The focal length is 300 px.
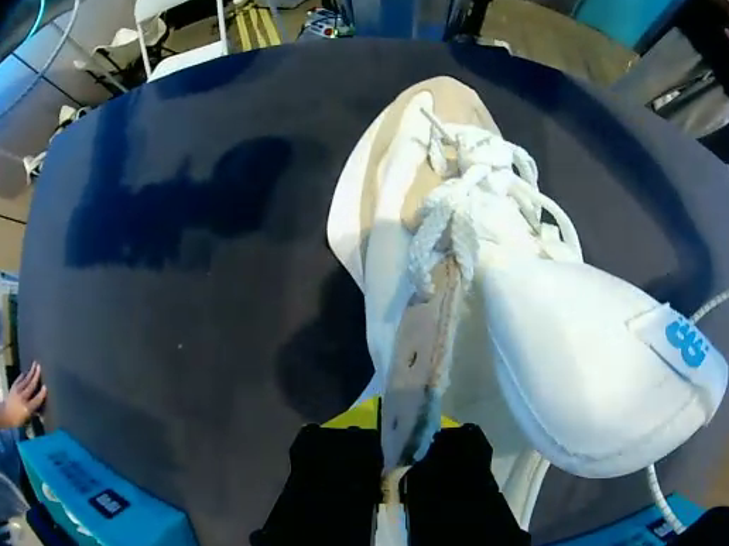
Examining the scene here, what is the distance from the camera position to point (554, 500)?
0.214 m

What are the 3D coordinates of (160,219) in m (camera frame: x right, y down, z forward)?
(-0.247, -0.065, 0.295)

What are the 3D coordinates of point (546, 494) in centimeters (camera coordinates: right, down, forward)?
(19.5, 24.8, 21.7)

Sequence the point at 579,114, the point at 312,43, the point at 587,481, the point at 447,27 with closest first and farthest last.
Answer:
the point at 587,481, the point at 579,114, the point at 312,43, the point at 447,27

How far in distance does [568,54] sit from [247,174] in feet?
6.419

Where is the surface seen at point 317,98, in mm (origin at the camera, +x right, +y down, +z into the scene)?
(-57, -197, 293)

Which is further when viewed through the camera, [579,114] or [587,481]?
[579,114]

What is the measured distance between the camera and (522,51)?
3.653ft

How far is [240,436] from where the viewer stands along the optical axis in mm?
257

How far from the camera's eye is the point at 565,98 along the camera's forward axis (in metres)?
0.268

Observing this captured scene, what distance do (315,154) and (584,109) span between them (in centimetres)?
34.2

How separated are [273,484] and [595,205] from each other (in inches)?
18.26

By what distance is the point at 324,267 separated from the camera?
0.268 metres

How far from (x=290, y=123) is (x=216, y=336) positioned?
0.774 feet

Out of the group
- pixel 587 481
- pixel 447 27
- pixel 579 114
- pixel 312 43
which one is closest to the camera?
pixel 587 481

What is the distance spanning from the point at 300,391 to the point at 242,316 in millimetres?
90

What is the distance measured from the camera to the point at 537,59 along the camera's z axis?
3.610 feet

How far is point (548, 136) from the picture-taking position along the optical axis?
0.264 meters

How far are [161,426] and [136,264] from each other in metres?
0.199

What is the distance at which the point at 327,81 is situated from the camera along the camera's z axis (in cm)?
29.5

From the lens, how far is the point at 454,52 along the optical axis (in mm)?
287

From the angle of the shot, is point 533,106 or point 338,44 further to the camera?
point 338,44
